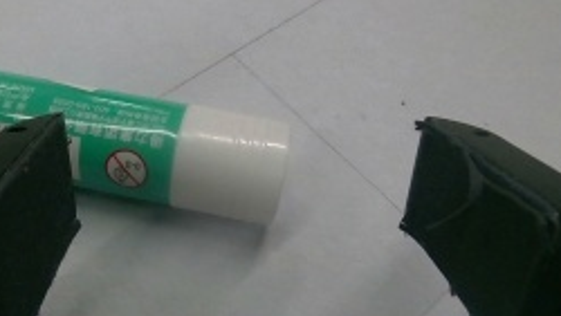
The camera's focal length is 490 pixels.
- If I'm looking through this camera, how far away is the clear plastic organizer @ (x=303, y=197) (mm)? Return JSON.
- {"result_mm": null}
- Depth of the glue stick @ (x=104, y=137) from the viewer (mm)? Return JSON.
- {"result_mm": 109}
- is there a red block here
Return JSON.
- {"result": false}
